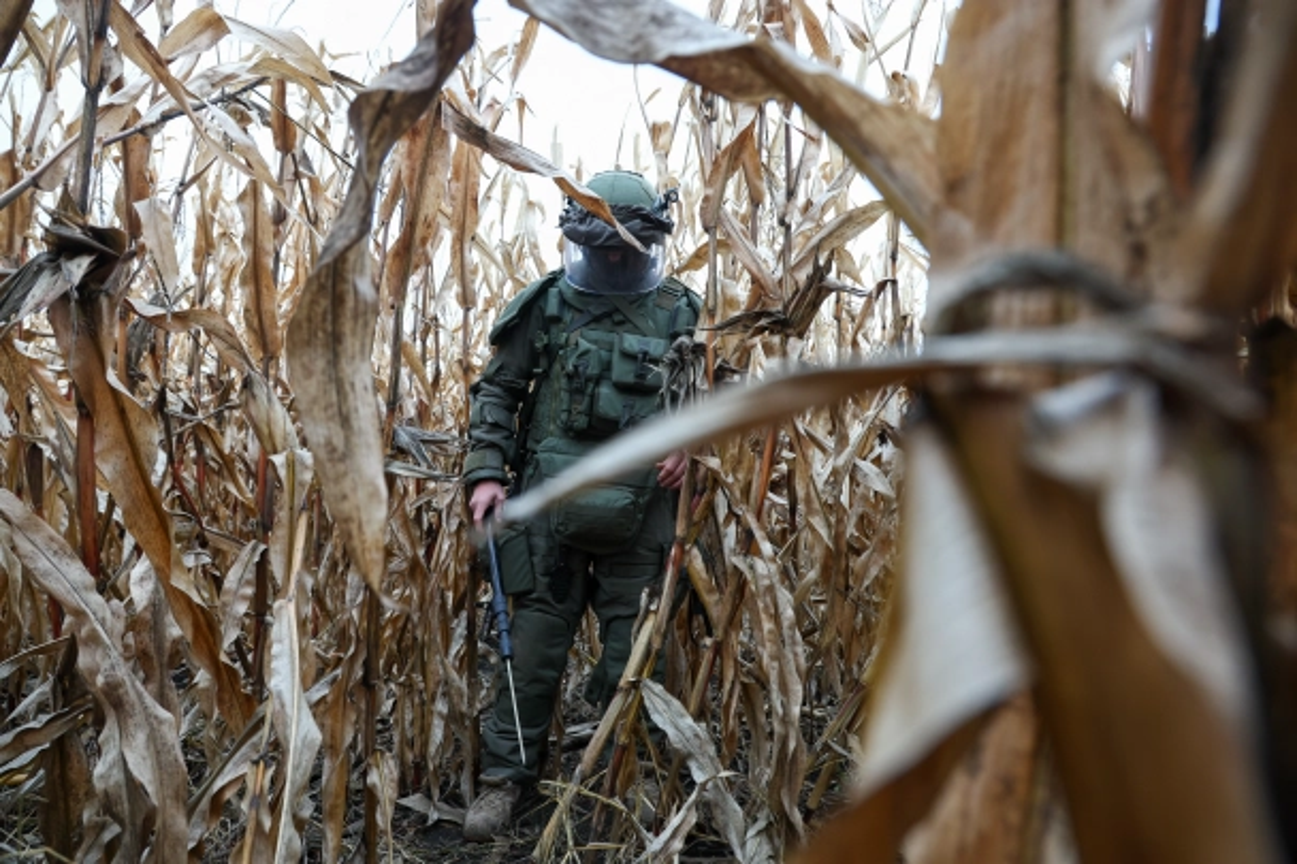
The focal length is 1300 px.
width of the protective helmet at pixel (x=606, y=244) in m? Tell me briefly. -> Looks like 0.31 metres.
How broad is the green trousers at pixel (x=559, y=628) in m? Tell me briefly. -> Around 0.50 metres, I'd say.
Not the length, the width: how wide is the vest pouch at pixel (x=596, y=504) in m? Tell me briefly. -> The vest pouch at pixel (x=596, y=504): about 0.31 metres.
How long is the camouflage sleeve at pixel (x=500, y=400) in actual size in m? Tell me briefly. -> Approximately 0.52 metres.
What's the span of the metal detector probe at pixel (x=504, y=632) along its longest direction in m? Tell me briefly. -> 0.62 metres or so.
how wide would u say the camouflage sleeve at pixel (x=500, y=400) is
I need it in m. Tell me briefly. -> 0.15 metres wide.
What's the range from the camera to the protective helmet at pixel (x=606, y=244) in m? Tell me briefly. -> 3.50 metres, roughly.
